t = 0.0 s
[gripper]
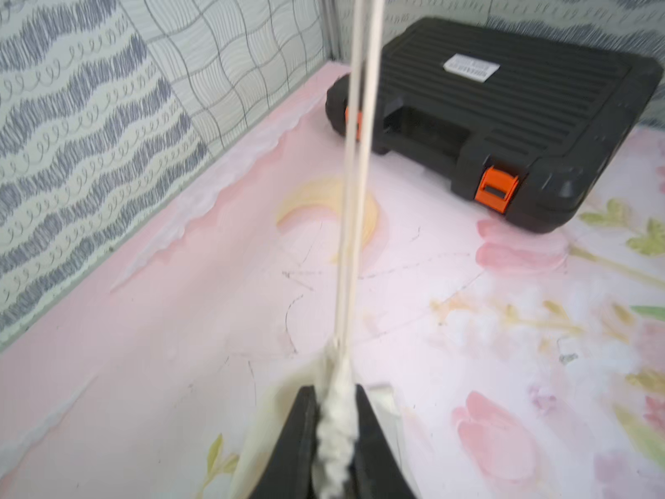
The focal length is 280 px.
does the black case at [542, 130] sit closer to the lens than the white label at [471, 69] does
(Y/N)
Y
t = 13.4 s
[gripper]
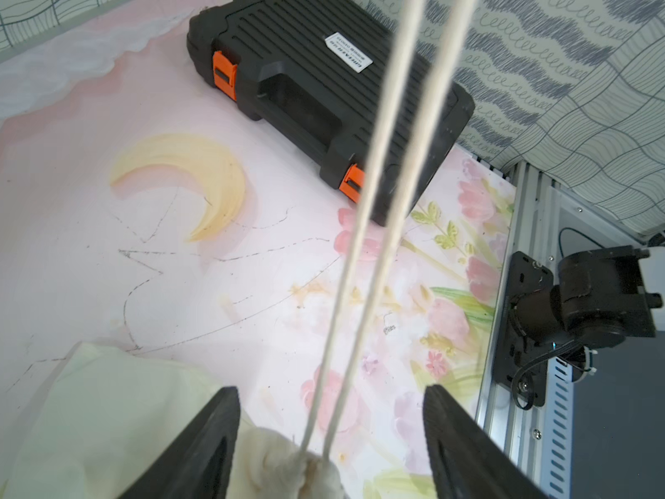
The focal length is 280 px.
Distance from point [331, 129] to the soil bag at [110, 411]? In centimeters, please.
37.3 centimetres
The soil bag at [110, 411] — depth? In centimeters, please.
25.1 centimetres
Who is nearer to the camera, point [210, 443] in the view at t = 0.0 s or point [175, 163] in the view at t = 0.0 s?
point [210, 443] in the view at t = 0.0 s
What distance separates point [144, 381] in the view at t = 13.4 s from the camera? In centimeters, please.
26.6 centimetres
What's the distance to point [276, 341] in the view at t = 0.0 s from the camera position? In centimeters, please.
32.8 centimetres
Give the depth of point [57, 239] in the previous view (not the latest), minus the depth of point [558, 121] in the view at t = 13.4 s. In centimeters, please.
-7.2 centimetres
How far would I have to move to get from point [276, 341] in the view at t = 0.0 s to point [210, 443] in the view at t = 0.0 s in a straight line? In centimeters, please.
11.1 centimetres
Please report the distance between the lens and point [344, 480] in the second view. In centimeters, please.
28.2 centimetres
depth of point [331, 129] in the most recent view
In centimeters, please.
38.2 centimetres
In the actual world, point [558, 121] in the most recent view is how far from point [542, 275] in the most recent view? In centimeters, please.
25.8 centimetres
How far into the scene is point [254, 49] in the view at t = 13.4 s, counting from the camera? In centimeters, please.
35.6 centimetres
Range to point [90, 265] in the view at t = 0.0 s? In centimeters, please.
45.9 centimetres
